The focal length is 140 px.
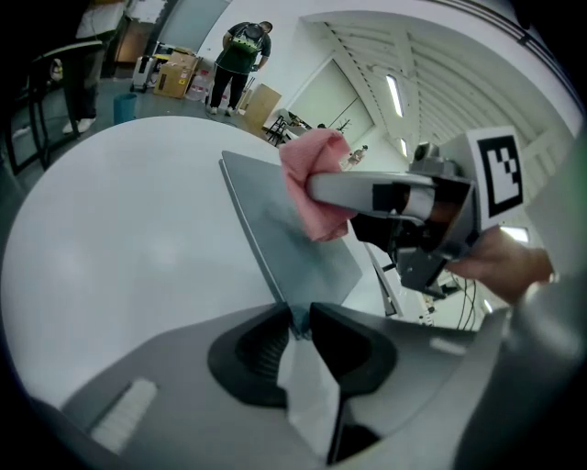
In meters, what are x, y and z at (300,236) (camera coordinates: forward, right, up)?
(0.170, 0.004, -0.002)

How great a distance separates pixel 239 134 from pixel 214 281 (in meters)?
0.280

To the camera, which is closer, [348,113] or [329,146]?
[329,146]

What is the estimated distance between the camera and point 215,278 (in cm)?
9.1

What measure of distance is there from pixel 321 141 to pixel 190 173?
0.138 m

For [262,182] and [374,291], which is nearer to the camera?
[262,182]

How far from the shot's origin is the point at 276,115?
9.692ft

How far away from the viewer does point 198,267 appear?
8.7 centimetres

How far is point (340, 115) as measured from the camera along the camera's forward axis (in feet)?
12.461

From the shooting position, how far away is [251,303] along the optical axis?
0.098 m

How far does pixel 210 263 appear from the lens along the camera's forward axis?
9.4cm

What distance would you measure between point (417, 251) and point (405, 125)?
5611mm

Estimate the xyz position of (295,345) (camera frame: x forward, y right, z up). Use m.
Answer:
(0.102, -0.001, -0.097)

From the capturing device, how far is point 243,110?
2.432m

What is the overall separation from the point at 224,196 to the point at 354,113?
6181 mm

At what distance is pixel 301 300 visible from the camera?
0.122 m

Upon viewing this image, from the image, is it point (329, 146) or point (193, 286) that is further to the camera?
point (329, 146)

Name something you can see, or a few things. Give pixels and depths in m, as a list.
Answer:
- notebook (276, 230): 0.147 m
- cloth (309, 156): 0.114 m
